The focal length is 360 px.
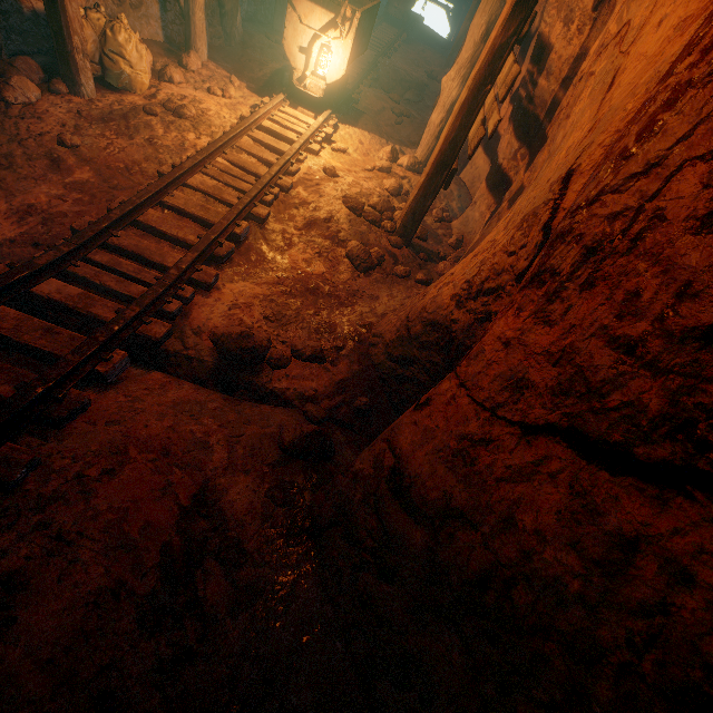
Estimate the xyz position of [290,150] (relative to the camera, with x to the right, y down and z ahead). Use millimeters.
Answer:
(-880, -2730, 4734)

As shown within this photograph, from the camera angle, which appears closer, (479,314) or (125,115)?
(479,314)

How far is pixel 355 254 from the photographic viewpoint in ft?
13.0

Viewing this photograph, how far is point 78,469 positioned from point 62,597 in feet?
1.92

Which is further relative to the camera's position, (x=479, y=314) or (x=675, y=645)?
(x=479, y=314)

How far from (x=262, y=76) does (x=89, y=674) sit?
797 cm

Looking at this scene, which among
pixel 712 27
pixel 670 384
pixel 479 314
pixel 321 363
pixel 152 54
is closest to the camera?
pixel 670 384

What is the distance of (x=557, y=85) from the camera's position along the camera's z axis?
11.2 ft

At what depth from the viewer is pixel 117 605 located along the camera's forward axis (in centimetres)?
143

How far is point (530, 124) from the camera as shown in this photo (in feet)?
12.7

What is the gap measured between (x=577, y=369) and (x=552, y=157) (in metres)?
2.20

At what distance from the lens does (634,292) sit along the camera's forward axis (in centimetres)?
109

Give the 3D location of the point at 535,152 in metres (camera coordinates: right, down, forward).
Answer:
(1.77, -2.02, 3.53)

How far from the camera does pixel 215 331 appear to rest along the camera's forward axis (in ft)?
9.11

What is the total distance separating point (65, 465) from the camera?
1.78 m

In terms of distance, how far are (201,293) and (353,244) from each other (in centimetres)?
174

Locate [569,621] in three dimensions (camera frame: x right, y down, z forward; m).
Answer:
(0.58, 0.72, 0.96)

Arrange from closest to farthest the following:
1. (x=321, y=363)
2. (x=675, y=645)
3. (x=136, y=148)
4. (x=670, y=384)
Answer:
(x=675, y=645) < (x=670, y=384) < (x=321, y=363) < (x=136, y=148)

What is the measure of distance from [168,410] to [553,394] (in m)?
2.15

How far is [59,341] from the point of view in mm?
2211

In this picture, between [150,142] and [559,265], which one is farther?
[150,142]

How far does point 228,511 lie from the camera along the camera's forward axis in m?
1.88

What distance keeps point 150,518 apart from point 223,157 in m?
4.14
